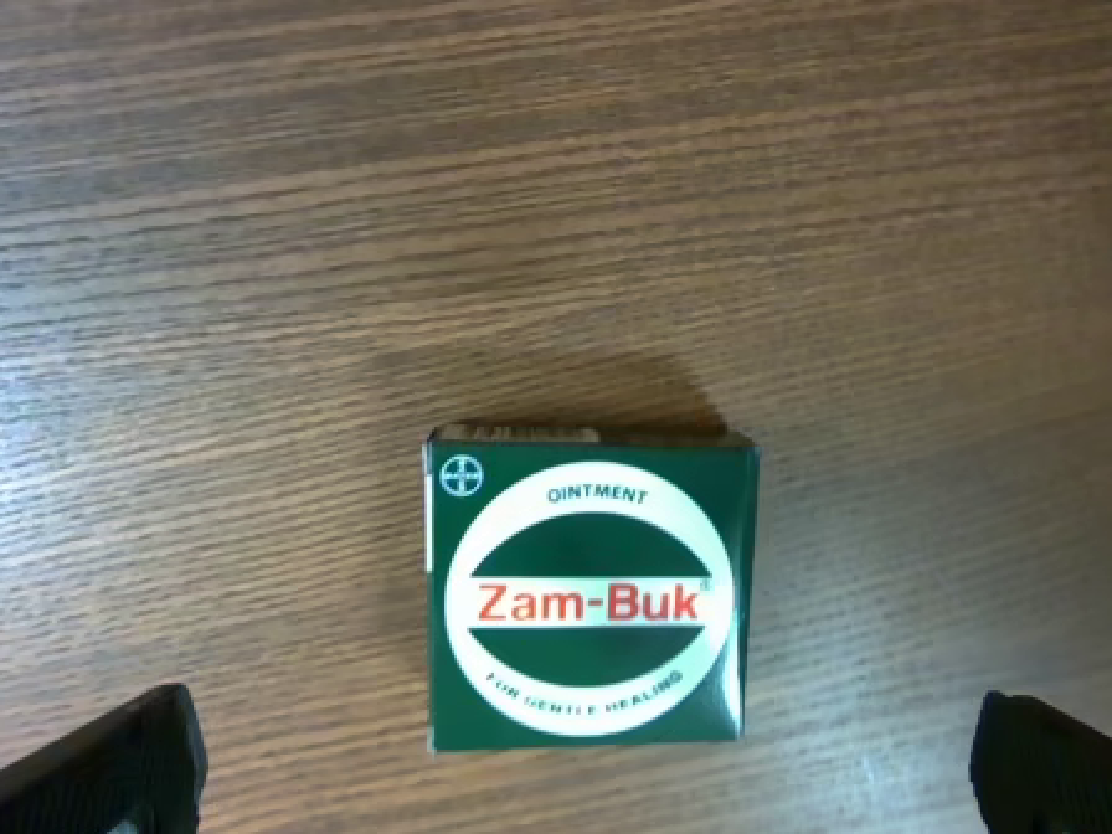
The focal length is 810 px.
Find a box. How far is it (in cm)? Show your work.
Location: (591, 524)
Endpoints: (430, 587), (748, 587)
Apparent size = 748 − 430 = 318 px
Actual size ≈ 6.2 cm
Distance from the camera = focal length × actual size ÷ apparent size = 810 × 6.2 ÷ 318 = 15.8 cm
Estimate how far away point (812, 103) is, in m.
0.175
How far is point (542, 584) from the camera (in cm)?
15.6
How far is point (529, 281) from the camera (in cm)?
17.3
